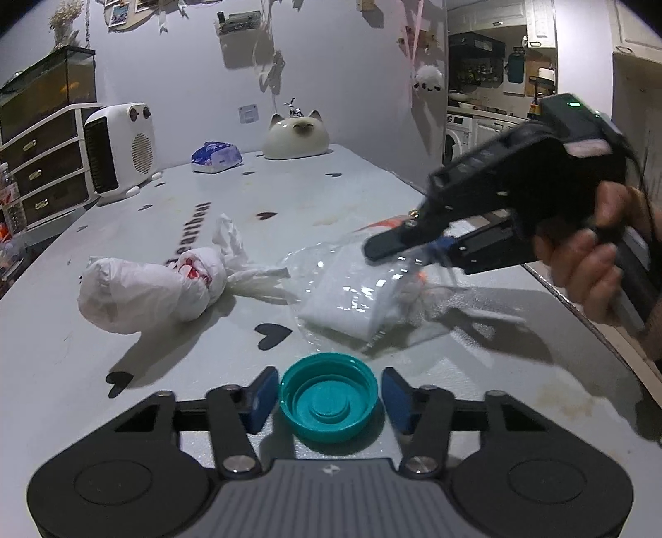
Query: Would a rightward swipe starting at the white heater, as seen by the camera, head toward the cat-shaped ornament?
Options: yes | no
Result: yes
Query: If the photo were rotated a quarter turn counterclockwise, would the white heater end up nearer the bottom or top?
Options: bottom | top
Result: bottom
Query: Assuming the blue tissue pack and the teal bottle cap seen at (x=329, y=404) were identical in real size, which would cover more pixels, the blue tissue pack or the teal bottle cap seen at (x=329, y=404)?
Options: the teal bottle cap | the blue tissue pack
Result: the teal bottle cap
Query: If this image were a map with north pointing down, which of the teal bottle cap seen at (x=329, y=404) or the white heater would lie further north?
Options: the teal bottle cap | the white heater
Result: the teal bottle cap
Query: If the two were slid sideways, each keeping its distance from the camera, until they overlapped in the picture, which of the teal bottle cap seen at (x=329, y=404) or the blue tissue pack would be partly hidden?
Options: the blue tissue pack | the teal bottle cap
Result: the blue tissue pack
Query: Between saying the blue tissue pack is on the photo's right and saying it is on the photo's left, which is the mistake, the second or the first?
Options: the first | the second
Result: the first
